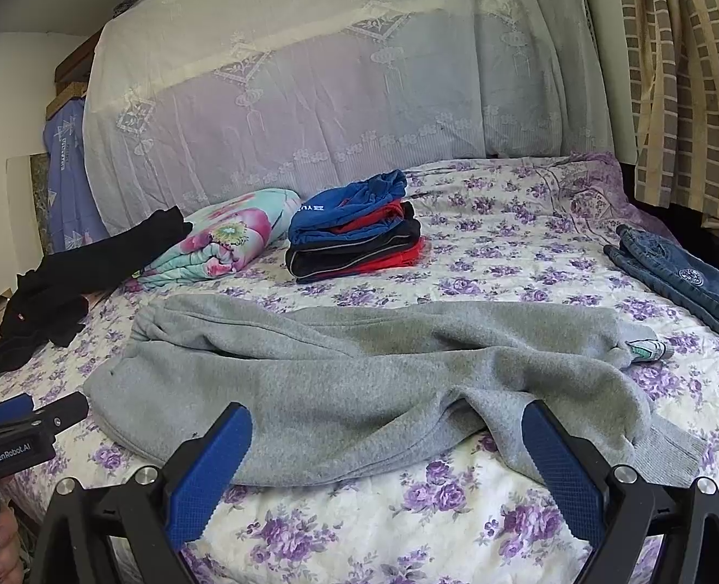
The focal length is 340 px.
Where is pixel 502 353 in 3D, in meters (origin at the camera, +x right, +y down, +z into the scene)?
(0.113, 0.048, 0.247)

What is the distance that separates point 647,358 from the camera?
0.238 m

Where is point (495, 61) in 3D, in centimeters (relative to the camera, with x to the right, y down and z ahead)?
(37.8, -69.0, 75.8)

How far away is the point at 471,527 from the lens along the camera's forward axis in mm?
168

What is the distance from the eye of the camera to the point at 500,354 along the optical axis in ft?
0.814

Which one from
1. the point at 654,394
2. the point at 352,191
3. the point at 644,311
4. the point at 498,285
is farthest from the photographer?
the point at 352,191

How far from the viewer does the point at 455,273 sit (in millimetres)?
556

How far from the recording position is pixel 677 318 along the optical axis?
29.3 centimetres

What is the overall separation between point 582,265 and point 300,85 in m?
0.931

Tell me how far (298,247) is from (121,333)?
1.311ft

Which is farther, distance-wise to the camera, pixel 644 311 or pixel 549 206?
pixel 549 206

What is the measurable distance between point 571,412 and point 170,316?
1.587ft

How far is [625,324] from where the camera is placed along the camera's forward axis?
11.41 inches

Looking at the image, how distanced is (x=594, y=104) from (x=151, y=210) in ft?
5.305

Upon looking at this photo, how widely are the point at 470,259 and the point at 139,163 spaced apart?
3.963 ft

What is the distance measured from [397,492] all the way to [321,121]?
101.0cm

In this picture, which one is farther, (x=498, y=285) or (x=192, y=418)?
(x=498, y=285)

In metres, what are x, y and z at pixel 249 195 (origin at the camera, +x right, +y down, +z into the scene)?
(-0.351, -0.307, 0.999)

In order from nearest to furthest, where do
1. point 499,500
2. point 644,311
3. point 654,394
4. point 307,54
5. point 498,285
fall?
point 499,500, point 654,394, point 644,311, point 498,285, point 307,54

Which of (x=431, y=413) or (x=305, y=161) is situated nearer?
(x=431, y=413)

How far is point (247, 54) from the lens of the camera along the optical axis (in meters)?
0.867

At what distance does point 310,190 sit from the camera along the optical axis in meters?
1.043

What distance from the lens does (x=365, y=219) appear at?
596mm
